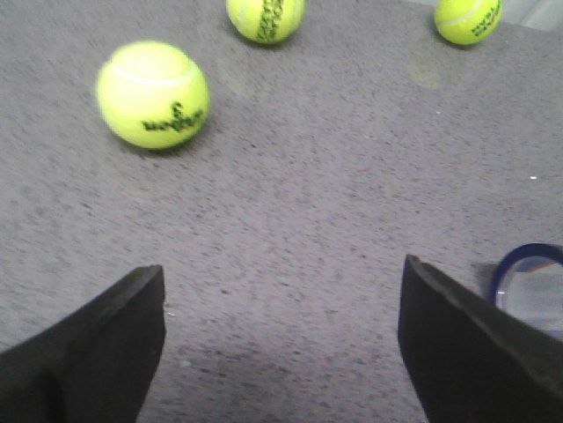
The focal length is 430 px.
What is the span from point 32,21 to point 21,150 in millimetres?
139

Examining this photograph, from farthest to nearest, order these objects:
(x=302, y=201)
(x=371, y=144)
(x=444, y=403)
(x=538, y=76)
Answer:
(x=538, y=76)
(x=371, y=144)
(x=302, y=201)
(x=444, y=403)

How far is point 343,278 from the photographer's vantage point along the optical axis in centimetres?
27.7

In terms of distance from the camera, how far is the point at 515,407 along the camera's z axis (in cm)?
6.6

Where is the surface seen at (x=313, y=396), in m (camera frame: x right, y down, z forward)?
(0.017, 0.108, 0.231)

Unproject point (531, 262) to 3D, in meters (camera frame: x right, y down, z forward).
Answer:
(0.157, 0.044, 0.275)

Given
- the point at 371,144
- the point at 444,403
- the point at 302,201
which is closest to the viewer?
the point at 444,403

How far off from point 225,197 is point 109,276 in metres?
0.088

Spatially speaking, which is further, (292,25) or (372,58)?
(372,58)

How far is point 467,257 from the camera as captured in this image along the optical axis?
312 mm

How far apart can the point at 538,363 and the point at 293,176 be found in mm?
256

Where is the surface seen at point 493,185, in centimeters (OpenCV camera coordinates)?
(17.7, -0.5, 36.4)

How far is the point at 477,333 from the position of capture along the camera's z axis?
0.077 metres

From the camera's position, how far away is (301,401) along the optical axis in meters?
0.228

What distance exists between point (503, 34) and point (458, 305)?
0.549 m

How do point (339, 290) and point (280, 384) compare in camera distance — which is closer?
point (280, 384)

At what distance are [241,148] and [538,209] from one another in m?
0.250

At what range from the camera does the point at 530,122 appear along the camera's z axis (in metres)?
0.433

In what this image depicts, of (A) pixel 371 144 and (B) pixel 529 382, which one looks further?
(A) pixel 371 144

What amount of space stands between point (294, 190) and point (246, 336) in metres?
0.110

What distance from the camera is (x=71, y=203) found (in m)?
0.263

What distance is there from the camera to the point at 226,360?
0.756 feet

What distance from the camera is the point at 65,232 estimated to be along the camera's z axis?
0.824ft
